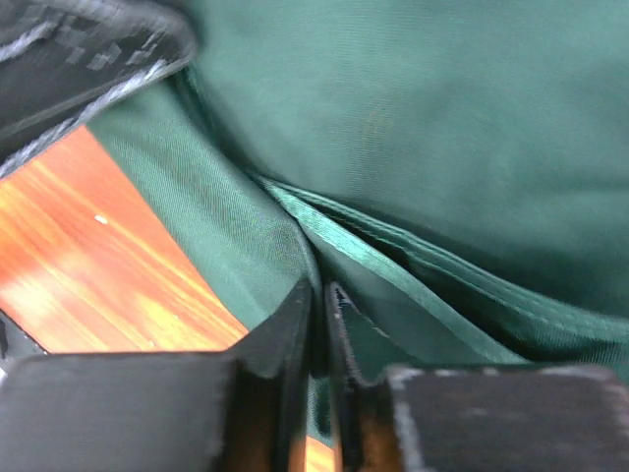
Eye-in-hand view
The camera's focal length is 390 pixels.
How far off is the point at (81, 309) from whoever took this picture? Answer in a sentence.
The image puts the point at (81, 309) at a depth of 0.278 metres.
how far between the point at (146, 193) and the point at (331, 206)
Answer in a sentence.
The distance from the point at (146, 193) to the point at (331, 206) is 0.081 metres.
If you measured from the camera, would the point at (61, 215) or the point at (146, 193) be closer? Answer in a sentence.
Between the point at (61, 215) and the point at (146, 193), the lens is nearest to the point at (146, 193).
Along the viewing direction, how far away is the point at (357, 39)? Answer in a sentence.
Seen from the camera, the point at (357, 39) lies at a depth of 0.103 metres.
